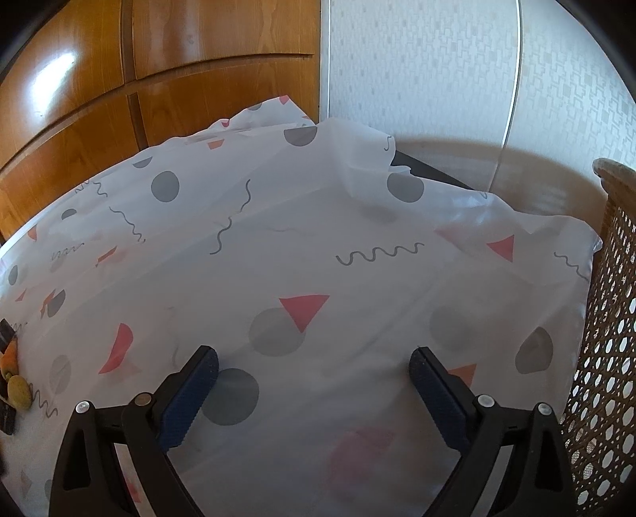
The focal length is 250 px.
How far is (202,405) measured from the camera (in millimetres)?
93

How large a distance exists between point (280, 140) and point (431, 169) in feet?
0.781

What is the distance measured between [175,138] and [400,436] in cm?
48.3

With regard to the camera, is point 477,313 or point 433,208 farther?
point 433,208

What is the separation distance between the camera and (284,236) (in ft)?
0.575

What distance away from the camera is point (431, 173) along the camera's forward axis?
29.5 cm

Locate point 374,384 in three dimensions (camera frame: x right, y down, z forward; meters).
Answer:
(0.028, 0.049, 0.101)

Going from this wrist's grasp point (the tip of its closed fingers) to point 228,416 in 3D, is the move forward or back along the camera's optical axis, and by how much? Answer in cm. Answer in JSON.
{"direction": "back", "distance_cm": 3.9}

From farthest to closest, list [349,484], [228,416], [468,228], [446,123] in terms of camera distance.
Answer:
1. [446,123]
2. [468,228]
3. [228,416]
4. [349,484]

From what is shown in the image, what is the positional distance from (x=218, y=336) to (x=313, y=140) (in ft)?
0.588

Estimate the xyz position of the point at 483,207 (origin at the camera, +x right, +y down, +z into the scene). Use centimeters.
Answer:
(14.9, -6.0, 16.9)

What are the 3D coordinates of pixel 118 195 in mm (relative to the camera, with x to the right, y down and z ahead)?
(-202, -85, 185)

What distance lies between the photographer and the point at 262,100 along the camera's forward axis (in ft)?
1.287

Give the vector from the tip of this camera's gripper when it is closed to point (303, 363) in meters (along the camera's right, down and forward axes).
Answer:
(-0.006, 0.004, -0.019)

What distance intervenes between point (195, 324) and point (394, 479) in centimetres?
12.6

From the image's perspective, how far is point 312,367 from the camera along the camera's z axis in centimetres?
10.8

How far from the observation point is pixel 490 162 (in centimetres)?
26.2

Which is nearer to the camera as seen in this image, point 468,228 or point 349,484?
point 349,484

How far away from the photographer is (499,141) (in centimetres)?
23.3

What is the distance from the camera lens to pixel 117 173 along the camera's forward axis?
0.730 feet

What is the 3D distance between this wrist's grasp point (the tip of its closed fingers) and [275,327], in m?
0.023

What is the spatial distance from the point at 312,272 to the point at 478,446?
12.8 centimetres

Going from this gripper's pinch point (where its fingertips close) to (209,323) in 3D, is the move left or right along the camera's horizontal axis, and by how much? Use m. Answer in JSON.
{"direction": "left", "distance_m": 0.058}

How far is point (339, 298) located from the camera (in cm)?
13.7

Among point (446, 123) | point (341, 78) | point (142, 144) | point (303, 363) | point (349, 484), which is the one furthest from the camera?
point (341, 78)

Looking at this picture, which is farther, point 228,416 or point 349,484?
point 228,416

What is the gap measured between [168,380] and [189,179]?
0.600ft
